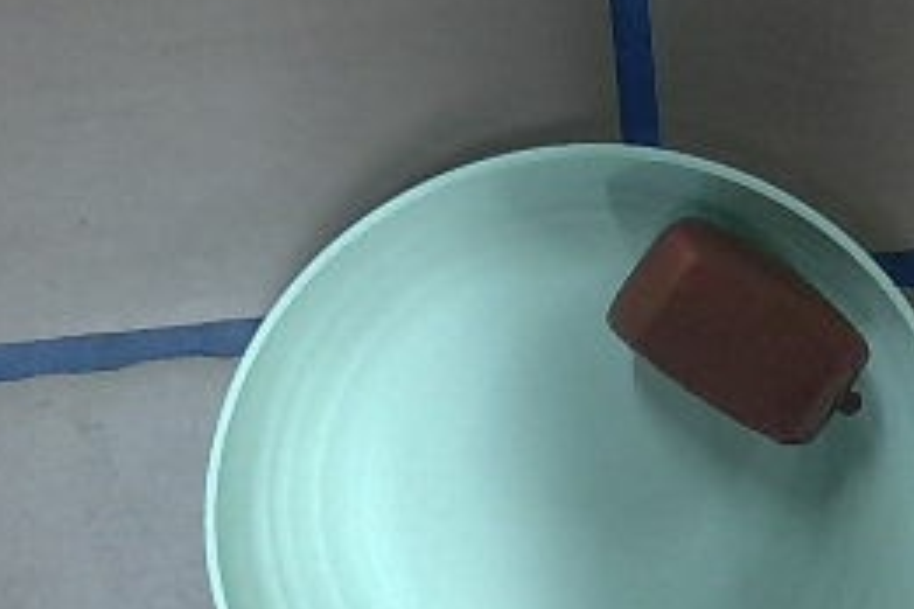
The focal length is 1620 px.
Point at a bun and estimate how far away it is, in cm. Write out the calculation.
Position in the image: (737, 334)
Opposite edges: (641, 262), (857, 412)
Apparent span = √((857 − 641)² + (412 − 262)²) = 263 px
True span ≈ 6.8 cm
Depth = focal length × true span / apparent span = 1620 × 6.8 / 263 = 41.9 cm
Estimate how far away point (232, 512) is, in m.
0.423
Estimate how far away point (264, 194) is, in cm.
43.1
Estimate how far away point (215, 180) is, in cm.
43.0
